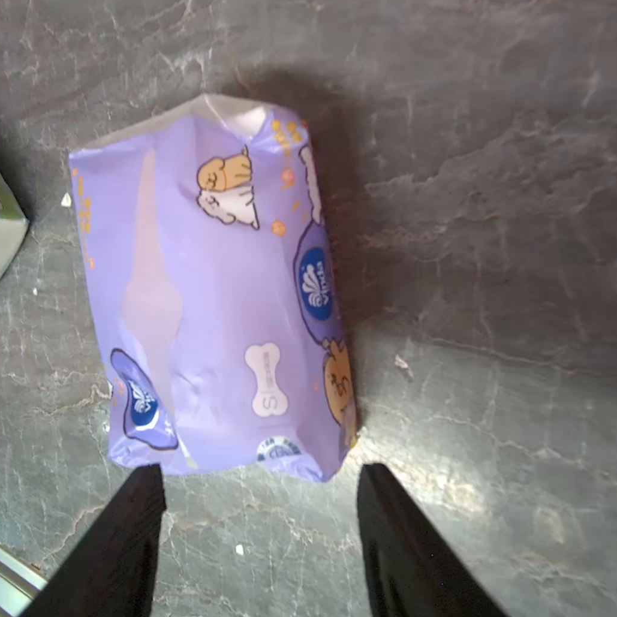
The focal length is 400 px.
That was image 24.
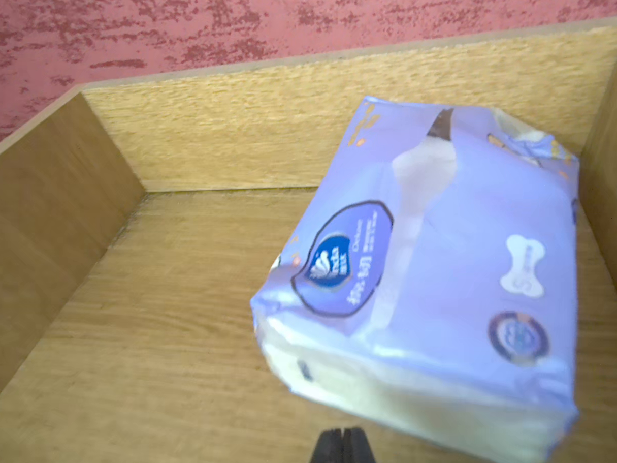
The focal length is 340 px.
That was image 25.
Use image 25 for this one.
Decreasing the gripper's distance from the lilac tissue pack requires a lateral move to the right.
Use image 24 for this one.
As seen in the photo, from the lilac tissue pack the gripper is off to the right.
